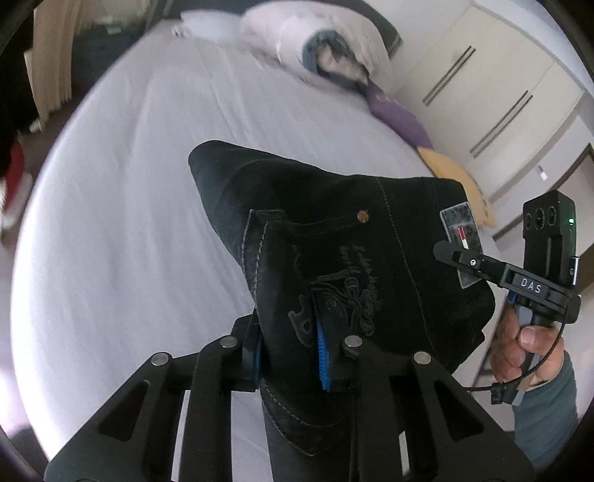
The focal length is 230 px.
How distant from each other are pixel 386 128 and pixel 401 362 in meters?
1.13

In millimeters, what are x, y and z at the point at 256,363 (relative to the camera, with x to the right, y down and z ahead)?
(-13, 44, 76)

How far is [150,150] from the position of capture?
0.30 meters

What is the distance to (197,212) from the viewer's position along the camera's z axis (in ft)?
0.88

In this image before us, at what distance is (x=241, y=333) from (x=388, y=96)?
143.0cm

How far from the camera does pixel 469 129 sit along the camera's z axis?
62.81 inches

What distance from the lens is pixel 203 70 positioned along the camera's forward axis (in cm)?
52.7

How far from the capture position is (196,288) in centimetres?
21.4

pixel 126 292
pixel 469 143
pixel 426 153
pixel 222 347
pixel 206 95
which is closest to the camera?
pixel 222 347

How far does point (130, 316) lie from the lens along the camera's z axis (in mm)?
171

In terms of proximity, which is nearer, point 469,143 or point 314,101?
point 314,101

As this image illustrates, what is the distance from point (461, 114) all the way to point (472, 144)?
0.35m

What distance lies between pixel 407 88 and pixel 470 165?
118.3 centimetres

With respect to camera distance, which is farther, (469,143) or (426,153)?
(469,143)

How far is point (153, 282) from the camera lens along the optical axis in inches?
7.82

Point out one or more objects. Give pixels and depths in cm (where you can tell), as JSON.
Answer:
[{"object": "folded black denim pants", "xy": [334, 230]}, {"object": "purple pillow", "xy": [401, 119], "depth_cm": 98.2}, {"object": "white bed sheet", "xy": [122, 208], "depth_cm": 23.0}, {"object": "yellow pillow", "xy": [453, 174]}]

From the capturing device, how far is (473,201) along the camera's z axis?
77.9 centimetres

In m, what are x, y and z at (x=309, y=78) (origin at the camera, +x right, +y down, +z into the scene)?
(0.076, -0.717, 0.809)
